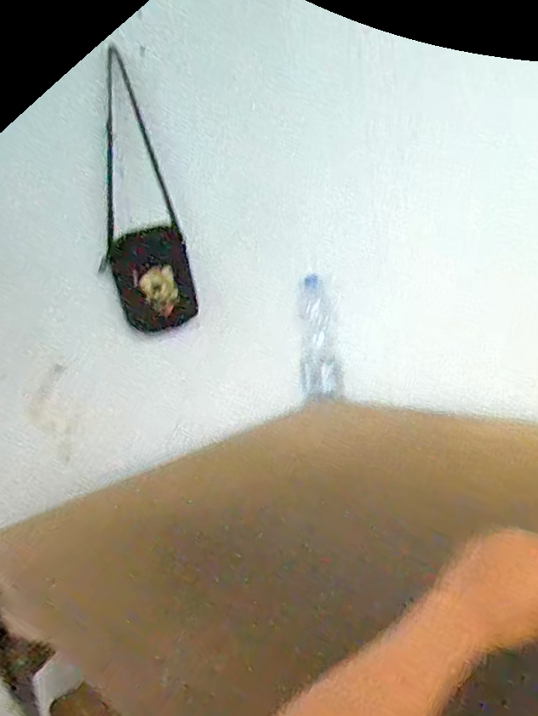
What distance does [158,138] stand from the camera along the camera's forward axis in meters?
1.050

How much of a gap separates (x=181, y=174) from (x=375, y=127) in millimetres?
458

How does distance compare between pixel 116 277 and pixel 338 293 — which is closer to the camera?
pixel 116 277

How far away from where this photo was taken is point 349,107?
1196 millimetres

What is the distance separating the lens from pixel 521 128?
109.2cm

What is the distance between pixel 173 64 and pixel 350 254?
572 mm

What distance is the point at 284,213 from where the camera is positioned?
1247 millimetres

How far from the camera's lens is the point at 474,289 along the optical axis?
48.63 inches

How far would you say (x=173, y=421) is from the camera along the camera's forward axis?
1.295m

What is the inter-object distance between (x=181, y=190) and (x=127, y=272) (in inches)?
8.41

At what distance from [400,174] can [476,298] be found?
332 millimetres

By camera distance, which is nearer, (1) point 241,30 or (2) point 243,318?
(1) point 241,30

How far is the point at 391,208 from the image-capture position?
4.117 feet

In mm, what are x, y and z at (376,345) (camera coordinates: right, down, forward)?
(268, -31, 1334)

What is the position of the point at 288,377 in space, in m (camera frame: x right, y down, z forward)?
(0.049, 0.051, 1.377)

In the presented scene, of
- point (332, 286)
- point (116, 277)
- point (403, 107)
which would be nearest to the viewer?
point (116, 277)

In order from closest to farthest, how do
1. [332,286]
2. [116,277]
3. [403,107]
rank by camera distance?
[116,277], [403,107], [332,286]

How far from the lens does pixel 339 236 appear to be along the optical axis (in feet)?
4.265

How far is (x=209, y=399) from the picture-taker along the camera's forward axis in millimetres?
1314

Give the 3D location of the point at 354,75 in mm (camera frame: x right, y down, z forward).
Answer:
(186, -616, 1168)

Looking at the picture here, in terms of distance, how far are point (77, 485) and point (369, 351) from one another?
74.7cm

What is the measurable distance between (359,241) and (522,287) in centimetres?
38.2

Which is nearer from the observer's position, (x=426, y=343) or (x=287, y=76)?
(x=287, y=76)
